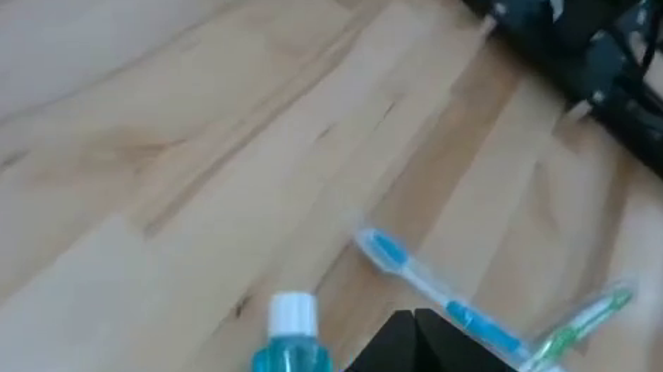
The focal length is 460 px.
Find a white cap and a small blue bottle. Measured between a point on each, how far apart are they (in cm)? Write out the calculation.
White cap: pixel (292, 307), depth ≈ 20.5 cm
Small blue bottle: pixel (292, 365), depth ≈ 19.4 cm
Gap across the image ≈ 2.3 cm
Depth gap = 20.5 − 19.4 = 1.1 cm
Distance = √(gap across the image² + depth gap²) = √(2.3² + 1.1²) = 2.5 cm
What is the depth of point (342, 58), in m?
0.304
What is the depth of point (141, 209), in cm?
21.4
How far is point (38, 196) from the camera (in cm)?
19.7
